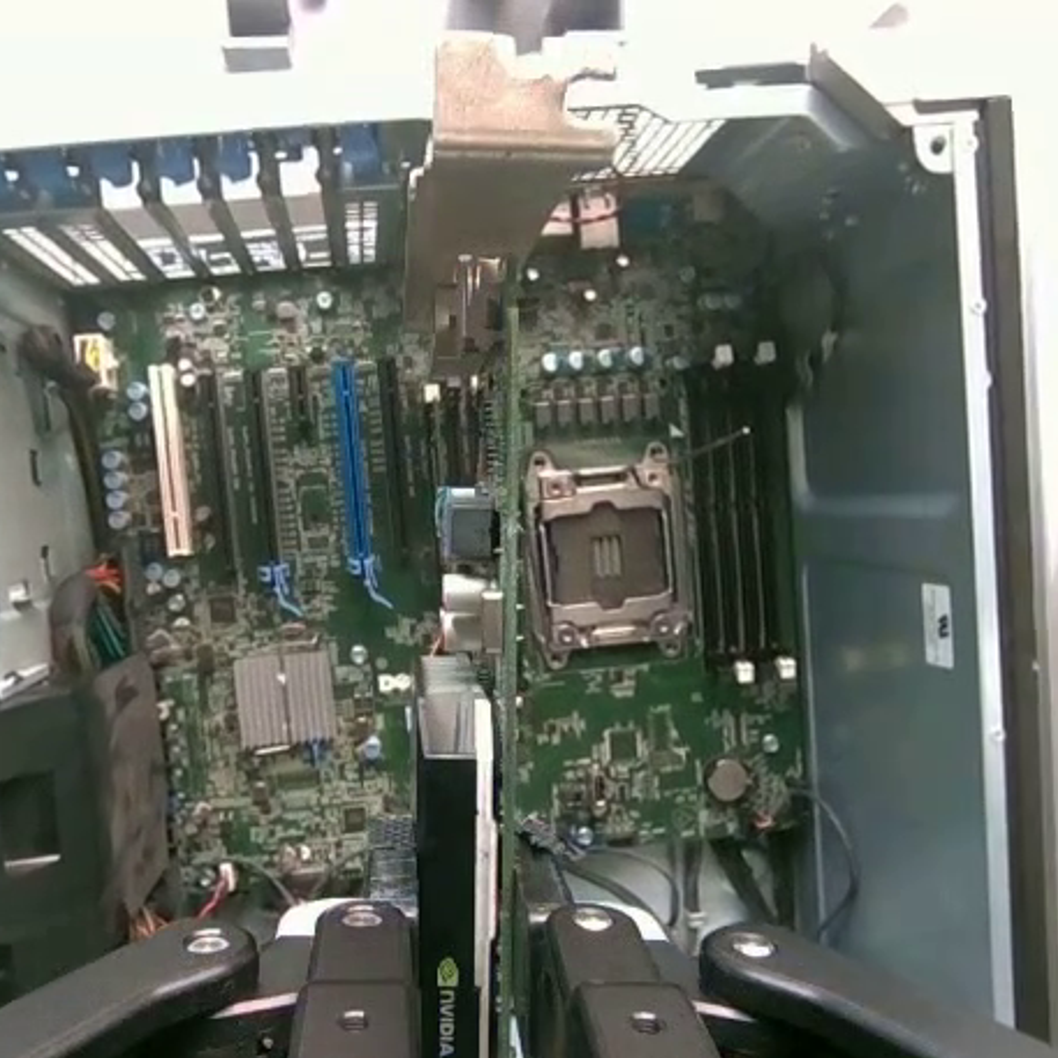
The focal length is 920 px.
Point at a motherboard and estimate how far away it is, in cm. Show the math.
Pixel: (297, 480)
Edge pixels: (127, 608), (784, 499)
Size in pixels = √((784 − 127)² + (608 − 499)²) = 666 px
Real size ≈ 31.2 cm
Distance from the camera = focal length × real size / size in pixels = 920 × 31.2 / 666 = 43.1 cm
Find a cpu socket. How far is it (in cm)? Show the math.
Pixel: (607, 554)
Edge pixels: (601, 466), (614, 644)
Size in pixels = √((614 − 601)² + (644 − 466)²) = 178 px
Real size ≈ 8.4 cm
Distance from the camera = focal length × real size / size in pixels = 920 × 8.4 / 178 = 43.4 cm
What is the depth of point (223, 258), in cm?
38.9
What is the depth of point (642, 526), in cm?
43.2
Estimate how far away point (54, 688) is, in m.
0.319
